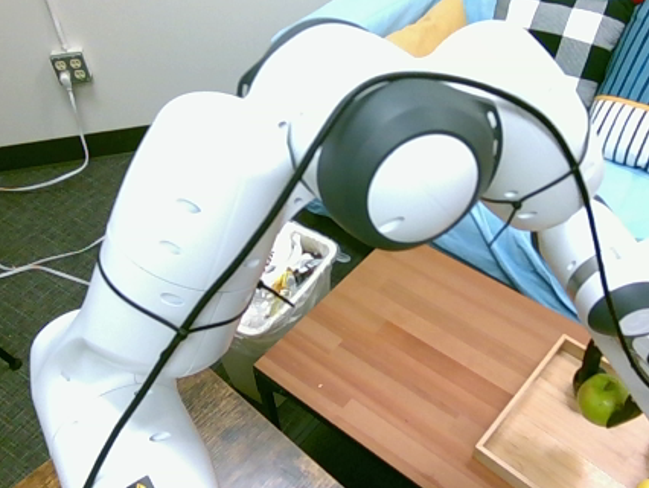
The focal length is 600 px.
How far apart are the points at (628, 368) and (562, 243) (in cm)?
21.7
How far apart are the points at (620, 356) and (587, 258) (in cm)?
20.8
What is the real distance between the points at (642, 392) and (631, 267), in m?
0.219
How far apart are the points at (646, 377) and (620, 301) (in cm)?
18.7
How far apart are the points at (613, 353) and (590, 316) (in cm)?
19.4
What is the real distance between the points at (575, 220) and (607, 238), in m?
0.043
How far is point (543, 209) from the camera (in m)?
0.484
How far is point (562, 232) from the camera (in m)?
0.691
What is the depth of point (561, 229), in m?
0.693
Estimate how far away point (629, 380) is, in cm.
77.8
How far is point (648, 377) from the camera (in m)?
0.747
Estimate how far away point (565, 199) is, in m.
0.478
